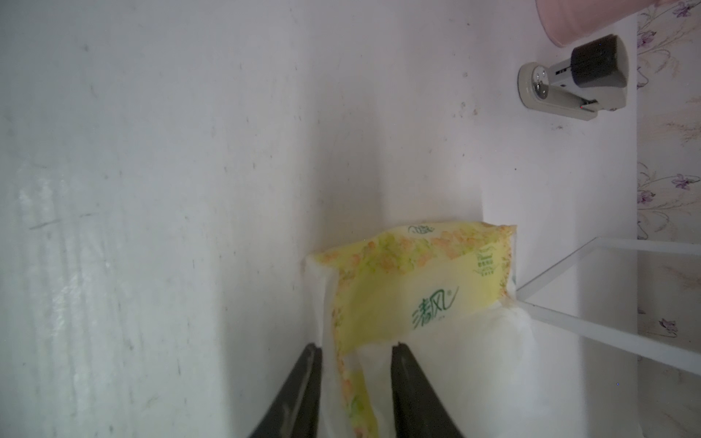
From where the picture was taken, the point at (570, 213) is about 28 cm away.
Looking through the camera, the point at (562, 116) is about 27 cm away.
The distance between the lens and the point at (633, 30) is 39 cm.
Of the point at (61, 264) and the point at (236, 362), the one with the larger depth is the point at (236, 362).
